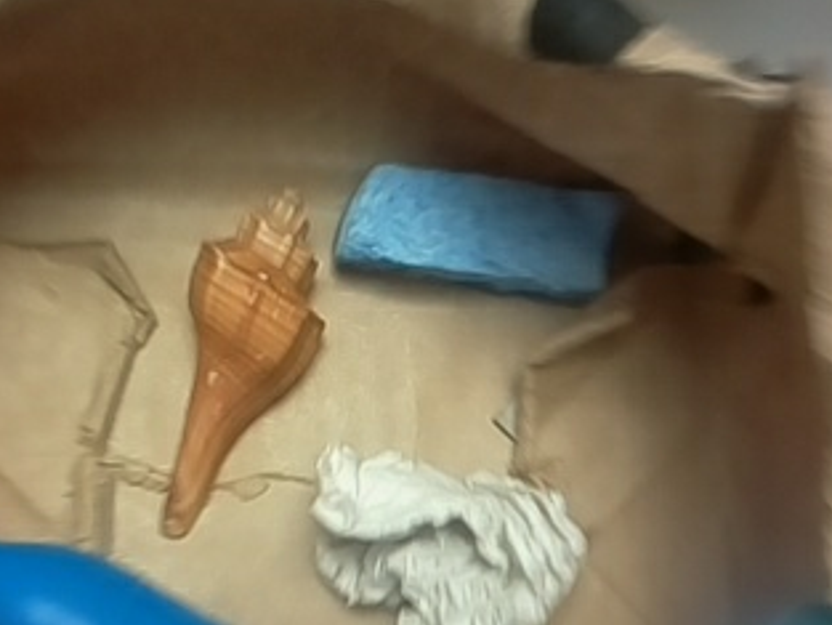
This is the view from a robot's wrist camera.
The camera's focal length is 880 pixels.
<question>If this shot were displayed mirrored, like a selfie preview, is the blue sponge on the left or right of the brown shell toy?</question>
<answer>left</answer>
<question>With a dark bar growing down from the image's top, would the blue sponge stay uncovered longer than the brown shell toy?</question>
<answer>no</answer>
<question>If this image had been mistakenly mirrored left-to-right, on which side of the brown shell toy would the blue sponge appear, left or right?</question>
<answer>left</answer>
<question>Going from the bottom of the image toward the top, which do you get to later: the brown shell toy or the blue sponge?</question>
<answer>the blue sponge</answer>
